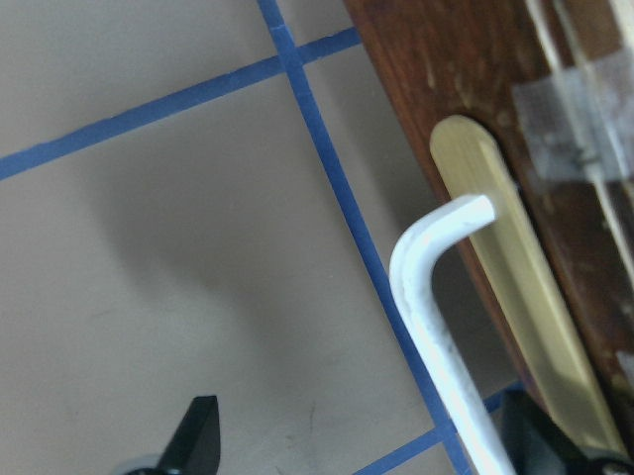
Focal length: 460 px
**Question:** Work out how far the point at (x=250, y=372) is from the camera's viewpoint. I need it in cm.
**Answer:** Approximately 26.1 cm

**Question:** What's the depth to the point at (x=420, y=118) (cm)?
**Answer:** Approximately 14.1 cm

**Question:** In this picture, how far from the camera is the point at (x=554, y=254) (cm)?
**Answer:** Approximately 12.1 cm

